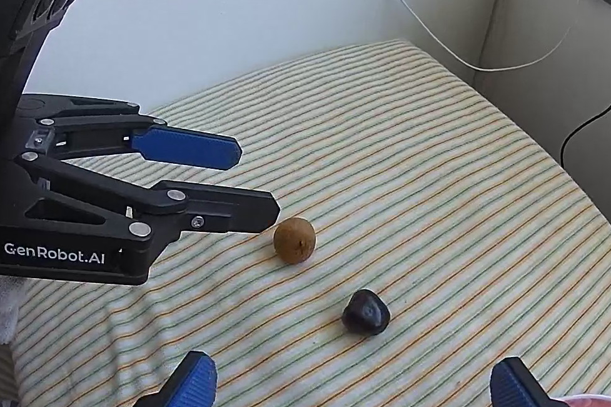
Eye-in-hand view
Input: Using the small brown fruit at <295, 240> as the origin, is the dark plum-like fruit at <366, 312> up or down along the image's vertical axis?
Output: down
Input: Is the dark plum-like fruit at <366, 312> wider than what fits between fingers that open to 10 millimetres? Reply YES or NO.
Output: YES.
Input: Does the small brown fruit at <295, 240> span less than 10 millimetres in width? Reply YES or NO.
Output: NO.
